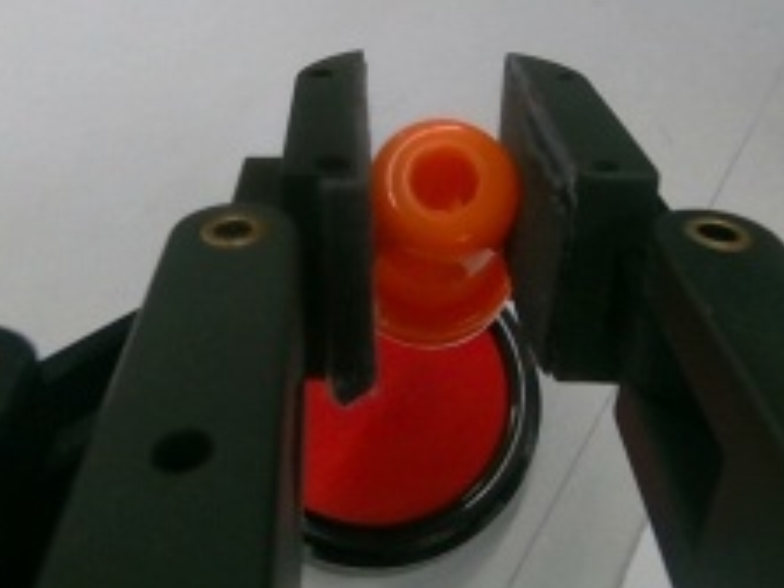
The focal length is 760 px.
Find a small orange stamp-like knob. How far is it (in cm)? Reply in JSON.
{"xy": [446, 190], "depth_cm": 10.1}
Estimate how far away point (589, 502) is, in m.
0.154
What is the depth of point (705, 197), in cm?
20.3
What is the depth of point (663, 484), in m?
0.073
